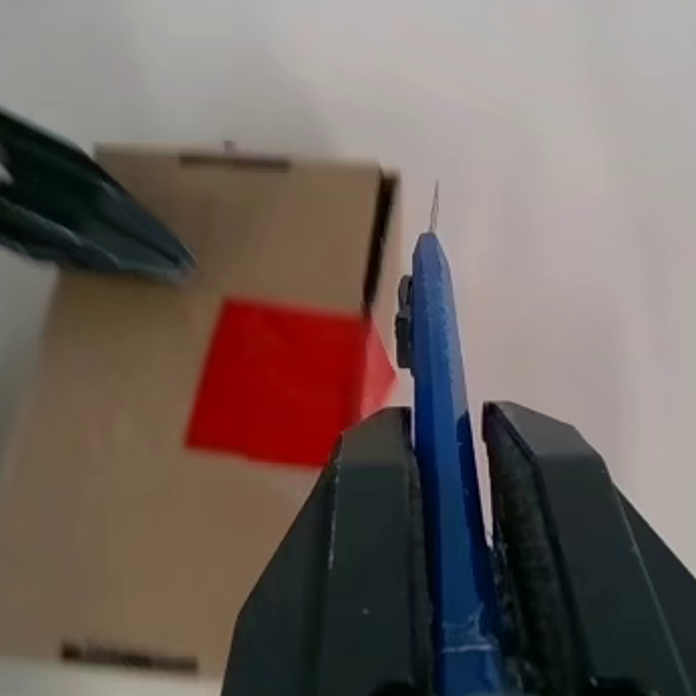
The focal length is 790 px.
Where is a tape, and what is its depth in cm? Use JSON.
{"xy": [282, 381], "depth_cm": 20.9}
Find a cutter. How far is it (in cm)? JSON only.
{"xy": [445, 429], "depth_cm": 8.5}
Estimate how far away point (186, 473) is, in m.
0.20
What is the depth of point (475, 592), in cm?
6.7
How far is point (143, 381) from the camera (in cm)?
20.9
